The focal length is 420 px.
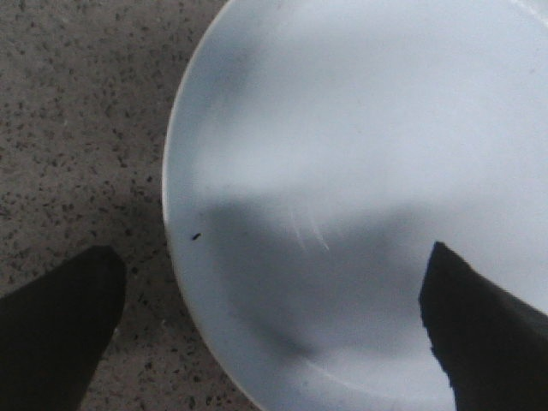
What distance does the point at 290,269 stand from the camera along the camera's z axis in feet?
0.488

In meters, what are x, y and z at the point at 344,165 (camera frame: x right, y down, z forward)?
(0.025, -0.008, 0.152)

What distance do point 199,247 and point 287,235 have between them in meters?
0.031

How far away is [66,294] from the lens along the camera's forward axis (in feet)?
0.260

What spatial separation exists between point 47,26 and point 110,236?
7.6cm

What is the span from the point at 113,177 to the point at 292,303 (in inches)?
2.99

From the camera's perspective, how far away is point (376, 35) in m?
0.155

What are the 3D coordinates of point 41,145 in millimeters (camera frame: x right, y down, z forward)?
(-79, -14, 143)

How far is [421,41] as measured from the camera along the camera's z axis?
15.7 centimetres

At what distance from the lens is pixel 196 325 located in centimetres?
14.1

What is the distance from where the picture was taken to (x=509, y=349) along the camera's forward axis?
0.237ft

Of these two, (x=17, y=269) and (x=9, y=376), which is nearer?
(x=9, y=376)

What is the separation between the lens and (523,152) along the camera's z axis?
0.158 metres

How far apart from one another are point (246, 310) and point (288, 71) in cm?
8.6

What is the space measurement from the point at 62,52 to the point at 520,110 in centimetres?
16.7

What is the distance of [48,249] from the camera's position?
14.2cm

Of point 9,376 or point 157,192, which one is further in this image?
point 157,192

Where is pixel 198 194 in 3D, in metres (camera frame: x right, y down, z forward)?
(-0.027, 0.003, 0.147)

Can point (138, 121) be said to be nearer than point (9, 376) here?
No

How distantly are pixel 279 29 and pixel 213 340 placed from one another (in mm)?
111

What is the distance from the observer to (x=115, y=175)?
0.145 m
